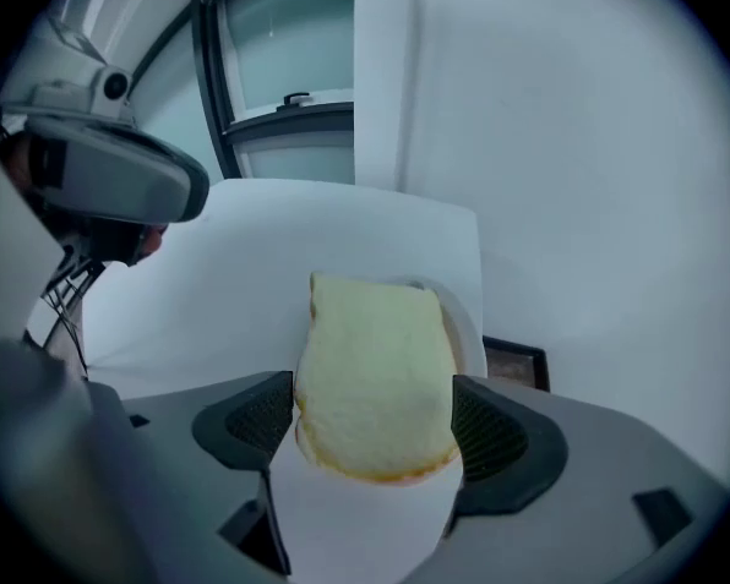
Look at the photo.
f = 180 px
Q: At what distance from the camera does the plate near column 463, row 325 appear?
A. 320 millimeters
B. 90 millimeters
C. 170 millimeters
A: C
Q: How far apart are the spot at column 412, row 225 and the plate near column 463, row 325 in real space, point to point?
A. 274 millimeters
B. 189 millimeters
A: B
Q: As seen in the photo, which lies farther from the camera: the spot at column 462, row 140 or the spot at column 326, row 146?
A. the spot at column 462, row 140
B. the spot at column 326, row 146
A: B
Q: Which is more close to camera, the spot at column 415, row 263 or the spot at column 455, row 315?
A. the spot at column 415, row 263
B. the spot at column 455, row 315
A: B
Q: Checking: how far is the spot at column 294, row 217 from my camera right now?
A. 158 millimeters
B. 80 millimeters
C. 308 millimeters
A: C
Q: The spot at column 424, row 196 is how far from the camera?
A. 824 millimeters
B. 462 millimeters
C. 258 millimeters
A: B
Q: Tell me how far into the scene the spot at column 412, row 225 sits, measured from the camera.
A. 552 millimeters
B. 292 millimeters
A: B
